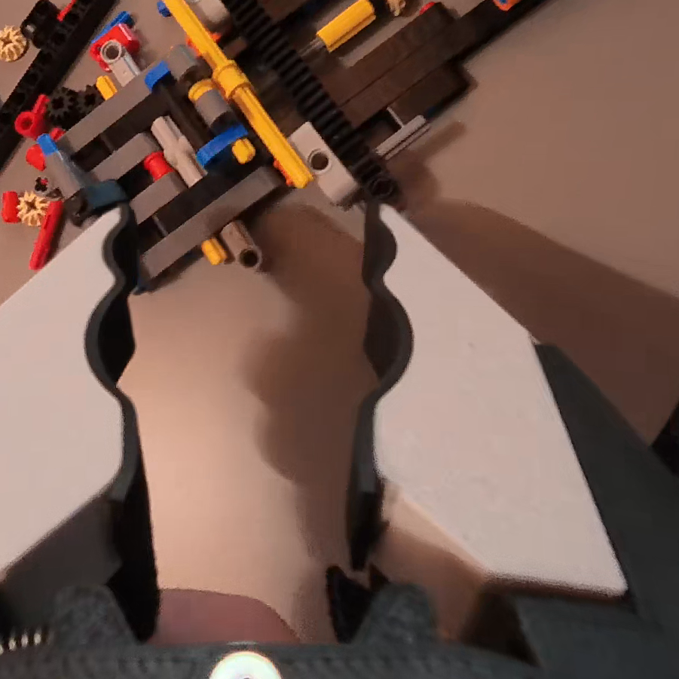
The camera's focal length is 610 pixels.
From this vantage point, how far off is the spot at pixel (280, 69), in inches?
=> 6.2 inches
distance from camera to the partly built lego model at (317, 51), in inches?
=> 6.6 inches
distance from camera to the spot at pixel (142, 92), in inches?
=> 6.7 inches
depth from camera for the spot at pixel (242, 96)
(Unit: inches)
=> 6.0 inches
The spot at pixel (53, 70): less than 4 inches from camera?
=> no
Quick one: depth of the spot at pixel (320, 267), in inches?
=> 6.8 inches
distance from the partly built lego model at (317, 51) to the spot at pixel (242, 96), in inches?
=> 1.3 inches
